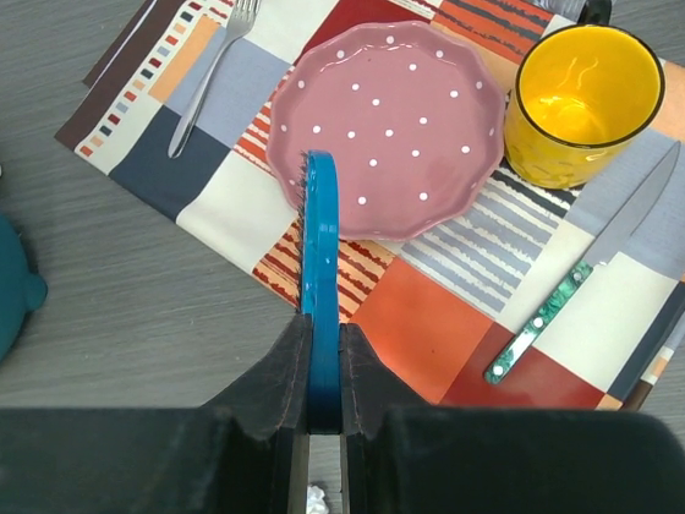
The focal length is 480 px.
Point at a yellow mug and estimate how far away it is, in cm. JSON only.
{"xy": [584, 103], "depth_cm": 37.3}
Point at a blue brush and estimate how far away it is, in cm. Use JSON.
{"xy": [321, 250], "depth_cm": 15.6}
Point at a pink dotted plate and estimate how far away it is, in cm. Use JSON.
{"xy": [394, 127], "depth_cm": 40.3}
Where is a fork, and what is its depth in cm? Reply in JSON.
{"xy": [213, 66], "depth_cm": 45.6}
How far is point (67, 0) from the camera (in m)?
0.515
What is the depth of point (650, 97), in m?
0.302
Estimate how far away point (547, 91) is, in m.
0.369
